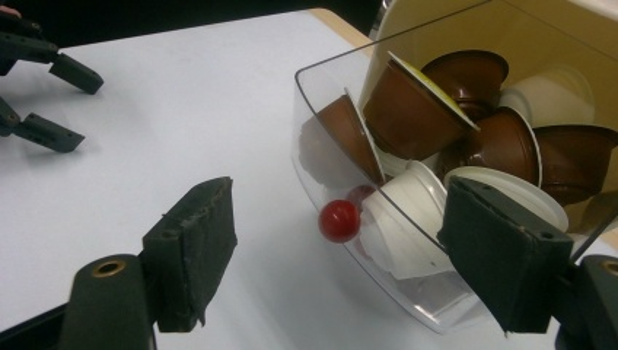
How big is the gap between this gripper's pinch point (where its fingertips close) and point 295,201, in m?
0.175

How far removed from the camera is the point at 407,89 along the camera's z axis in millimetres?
172

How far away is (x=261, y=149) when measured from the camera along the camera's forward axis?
31.9cm

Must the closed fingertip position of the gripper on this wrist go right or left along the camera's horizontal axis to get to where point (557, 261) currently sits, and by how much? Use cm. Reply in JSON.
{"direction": "right", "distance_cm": 4.2}

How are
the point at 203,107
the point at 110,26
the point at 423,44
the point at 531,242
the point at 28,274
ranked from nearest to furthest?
1. the point at 531,242
2. the point at 423,44
3. the point at 28,274
4. the point at 203,107
5. the point at 110,26

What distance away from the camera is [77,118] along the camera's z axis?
11.94 inches

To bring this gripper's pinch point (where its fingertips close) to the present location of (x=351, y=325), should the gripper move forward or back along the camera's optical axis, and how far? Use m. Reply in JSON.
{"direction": "forward", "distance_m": 0.115}

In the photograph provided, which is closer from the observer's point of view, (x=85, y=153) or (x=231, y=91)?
(x=85, y=153)

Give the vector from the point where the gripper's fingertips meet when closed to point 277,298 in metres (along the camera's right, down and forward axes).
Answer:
(-0.031, 0.083, 0.118)

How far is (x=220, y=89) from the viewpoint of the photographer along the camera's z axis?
14.42 inches

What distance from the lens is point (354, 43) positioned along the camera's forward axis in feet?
1.607

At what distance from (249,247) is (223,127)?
0.139 meters

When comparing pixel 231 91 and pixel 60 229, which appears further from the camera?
pixel 231 91

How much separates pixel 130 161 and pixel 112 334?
0.272 metres

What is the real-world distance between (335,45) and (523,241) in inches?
18.04

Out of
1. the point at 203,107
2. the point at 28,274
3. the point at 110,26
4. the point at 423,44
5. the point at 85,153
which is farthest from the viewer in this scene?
the point at 110,26

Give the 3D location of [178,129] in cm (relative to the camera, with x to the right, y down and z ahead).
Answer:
(-13.1, -4.6, 31.8)

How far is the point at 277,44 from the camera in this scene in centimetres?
44.9

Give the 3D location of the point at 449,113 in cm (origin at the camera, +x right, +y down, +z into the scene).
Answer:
(7.6, -3.3, 17.0)

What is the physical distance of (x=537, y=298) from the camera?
0.220 ft

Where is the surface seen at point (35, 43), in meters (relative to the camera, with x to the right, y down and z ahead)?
(-0.243, -0.117, 0.281)

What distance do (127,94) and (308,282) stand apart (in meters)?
0.273

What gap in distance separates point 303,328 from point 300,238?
7.0cm

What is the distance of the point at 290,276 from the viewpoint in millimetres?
242

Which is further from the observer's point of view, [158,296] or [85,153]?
[85,153]

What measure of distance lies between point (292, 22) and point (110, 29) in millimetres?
267

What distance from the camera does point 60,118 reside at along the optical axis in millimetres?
300
